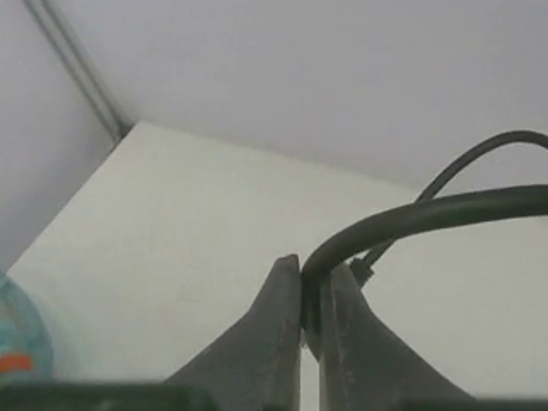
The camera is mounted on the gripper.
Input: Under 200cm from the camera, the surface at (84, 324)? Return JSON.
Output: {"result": true}
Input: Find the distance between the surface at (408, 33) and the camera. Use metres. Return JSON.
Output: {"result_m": 0.629}
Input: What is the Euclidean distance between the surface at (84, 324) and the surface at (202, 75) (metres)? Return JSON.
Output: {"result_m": 0.343}
